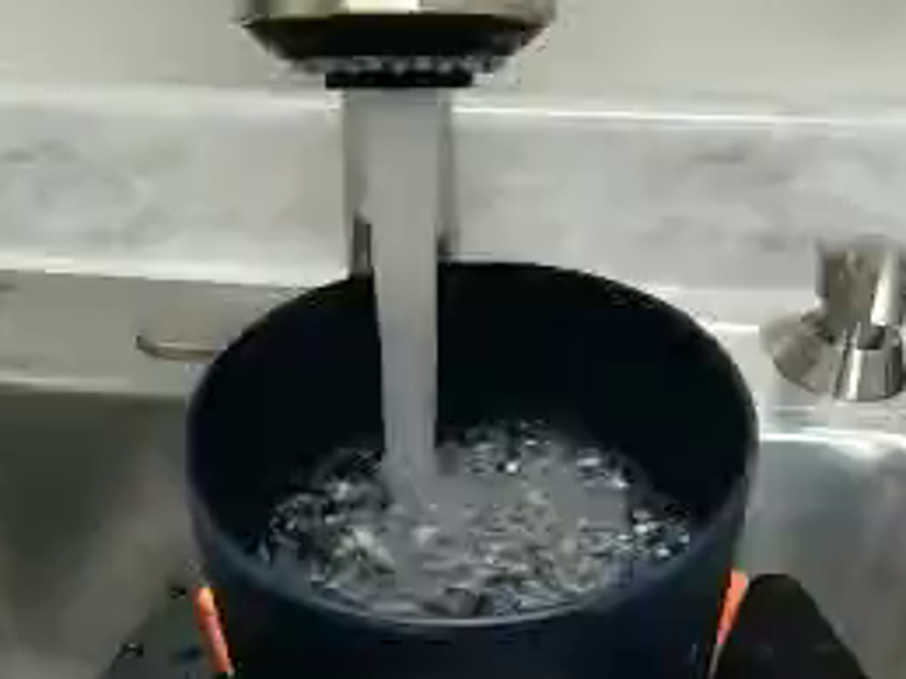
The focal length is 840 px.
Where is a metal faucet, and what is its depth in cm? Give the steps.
Position in the image: (837, 348)
Edges: (828, 395), (854, 239)
Size in the image = sqrt((854 - 828)^2 + (395 - 239)^2) = 158 px
Actual size: about 6.5 cm
Depth = focal length * actual size / size in the image = 840 * 6.5 / 158 = 34.6 cm
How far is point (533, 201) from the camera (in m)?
0.432
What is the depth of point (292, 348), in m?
0.133
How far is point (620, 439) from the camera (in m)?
0.146
